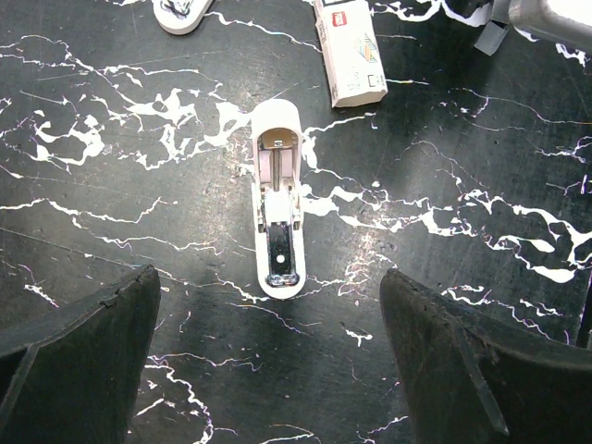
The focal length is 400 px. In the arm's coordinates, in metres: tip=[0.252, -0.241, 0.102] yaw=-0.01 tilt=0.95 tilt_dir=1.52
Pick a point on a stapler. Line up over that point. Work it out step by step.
Stapler: at (278, 208)
Spot straight below the gripper: (262, 266)
Error right in the picture ≈ 0.009 m
Error up in the picture ≈ 0.032 m
Picture right, in the arm's axes = (cos(yaw), sin(yaw)) = (cos(-0.01), sin(-0.01)) = (1.000, -0.010)
Picture up, in the arm's axes = (-sin(yaw), cos(yaw)) = (0.010, 1.000)
Move = error right · picture right + error up · picture up = 0.009 · (1.000, -0.010) + 0.032 · (0.010, 1.000) = (0.009, 0.032) m
Goal = tip + move = (0.252, -0.241) + (0.009, 0.032) = (0.261, -0.209) m
Distance to move = √(0.009² + 0.032²) = 0.033 m
Lined up to begin with (within 0.02 m)? 0.033 ≥ 0.02, so no
